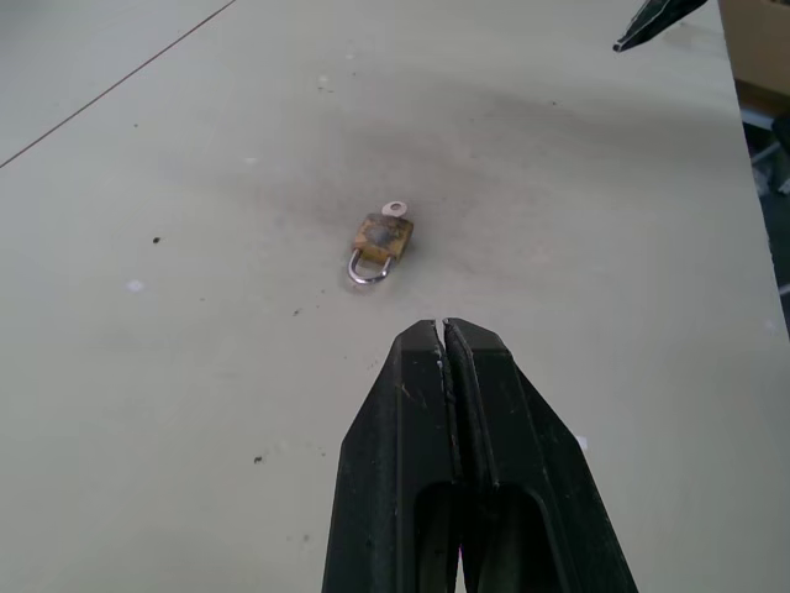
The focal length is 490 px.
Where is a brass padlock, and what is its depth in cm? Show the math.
Pixel: (383, 237)
Endpoints: (358, 232), (402, 253)
Size in pixels = sqrt((402 - 358)^2 + (253 - 232)^2) = 49 px
True size ≈ 2.3 cm
Depth = focal length * true size / size in pixels = 490 * 2.3 / 49 = 23.0 cm
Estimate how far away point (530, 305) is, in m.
0.224
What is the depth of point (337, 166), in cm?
26.5
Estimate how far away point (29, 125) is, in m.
0.252
